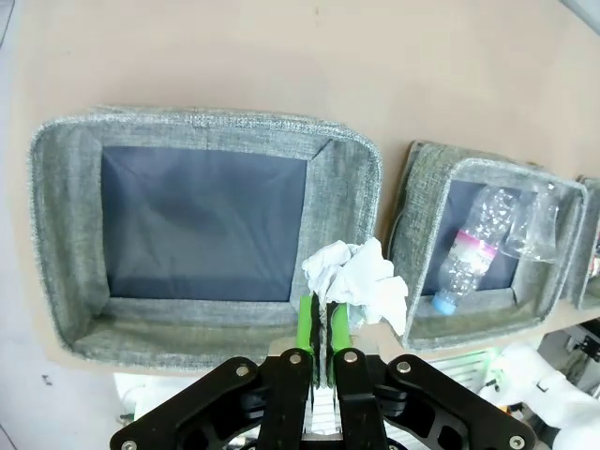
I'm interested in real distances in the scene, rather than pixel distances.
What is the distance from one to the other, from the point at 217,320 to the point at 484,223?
0.328 m

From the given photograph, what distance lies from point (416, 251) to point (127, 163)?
0.960 ft

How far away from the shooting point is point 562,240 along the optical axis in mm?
392

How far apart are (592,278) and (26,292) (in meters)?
0.975

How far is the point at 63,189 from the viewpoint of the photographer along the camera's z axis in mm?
262

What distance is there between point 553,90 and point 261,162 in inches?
17.22

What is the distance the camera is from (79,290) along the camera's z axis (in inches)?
11.84

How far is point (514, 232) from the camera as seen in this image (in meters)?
0.364

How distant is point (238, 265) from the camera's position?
0.351m

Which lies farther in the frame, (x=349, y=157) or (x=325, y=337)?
(x=349, y=157)

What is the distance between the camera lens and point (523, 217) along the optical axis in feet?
1.179

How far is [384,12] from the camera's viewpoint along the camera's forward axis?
0.299 m

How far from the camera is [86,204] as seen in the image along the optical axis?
0.941 feet

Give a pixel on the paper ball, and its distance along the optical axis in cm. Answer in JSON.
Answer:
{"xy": [361, 277], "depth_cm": 14.9}

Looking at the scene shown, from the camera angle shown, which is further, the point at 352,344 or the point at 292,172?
the point at 292,172

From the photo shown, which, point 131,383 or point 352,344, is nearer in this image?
point 352,344

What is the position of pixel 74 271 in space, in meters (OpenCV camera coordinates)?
(-0.234, 0.042, 0.293)

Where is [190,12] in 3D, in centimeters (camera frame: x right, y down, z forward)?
(-10.5, -20.4, 26.2)
